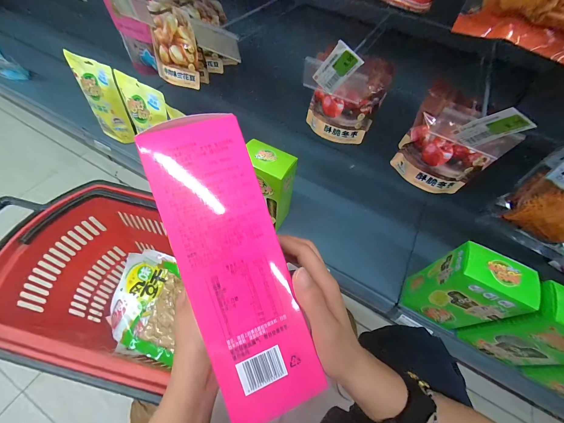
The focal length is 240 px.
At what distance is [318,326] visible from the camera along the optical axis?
19.4 cm

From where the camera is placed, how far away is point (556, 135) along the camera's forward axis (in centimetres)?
41.2

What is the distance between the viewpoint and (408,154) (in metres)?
0.476

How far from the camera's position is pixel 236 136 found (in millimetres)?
200

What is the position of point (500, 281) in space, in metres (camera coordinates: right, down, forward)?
(0.380, 0.121, 0.419)

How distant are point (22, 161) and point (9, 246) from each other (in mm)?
1145

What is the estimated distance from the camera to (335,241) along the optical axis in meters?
0.851

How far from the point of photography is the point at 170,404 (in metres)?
0.209

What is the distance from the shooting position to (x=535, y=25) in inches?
11.53

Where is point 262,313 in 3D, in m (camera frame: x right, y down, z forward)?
(-0.015, 0.081, 0.193)

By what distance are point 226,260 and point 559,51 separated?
464 mm

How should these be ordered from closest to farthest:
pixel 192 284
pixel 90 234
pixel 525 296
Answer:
pixel 192 284, pixel 525 296, pixel 90 234

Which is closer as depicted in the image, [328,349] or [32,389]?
[328,349]

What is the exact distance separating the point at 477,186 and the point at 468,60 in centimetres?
30.3

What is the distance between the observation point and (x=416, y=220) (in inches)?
28.33

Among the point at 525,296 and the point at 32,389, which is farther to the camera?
the point at 32,389

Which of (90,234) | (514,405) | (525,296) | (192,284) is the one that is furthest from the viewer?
(514,405)

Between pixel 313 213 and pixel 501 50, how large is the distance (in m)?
0.604

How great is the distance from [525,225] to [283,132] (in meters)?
0.643

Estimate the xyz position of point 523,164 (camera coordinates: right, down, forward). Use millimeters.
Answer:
(478, -93, 477)

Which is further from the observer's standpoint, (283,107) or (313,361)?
(283,107)

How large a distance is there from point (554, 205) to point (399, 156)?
272 mm

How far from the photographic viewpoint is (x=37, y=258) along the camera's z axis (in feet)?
1.575
